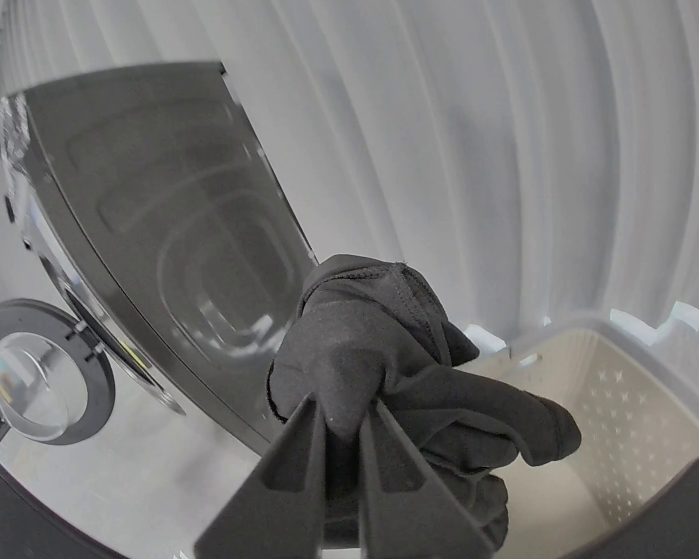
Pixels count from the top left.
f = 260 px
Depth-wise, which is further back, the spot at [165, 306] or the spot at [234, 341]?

the spot at [234, 341]

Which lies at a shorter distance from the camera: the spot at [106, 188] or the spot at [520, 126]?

the spot at [106, 188]

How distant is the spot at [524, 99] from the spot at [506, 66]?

5.7 cm

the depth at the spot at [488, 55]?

26.2 cm

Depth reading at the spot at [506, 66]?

25.7 cm

